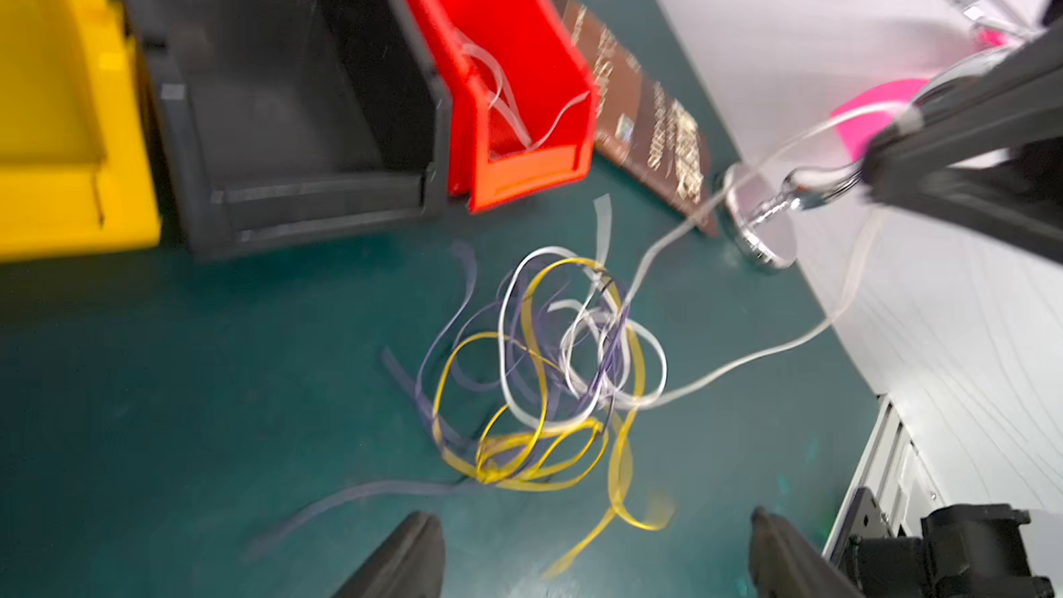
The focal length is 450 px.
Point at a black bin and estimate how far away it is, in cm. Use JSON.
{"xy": [300, 98], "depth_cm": 27.1}
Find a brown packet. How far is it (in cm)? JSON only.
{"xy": [650, 140], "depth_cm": 47.6}
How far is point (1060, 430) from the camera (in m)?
0.559
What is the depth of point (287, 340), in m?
0.222
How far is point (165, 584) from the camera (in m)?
0.168
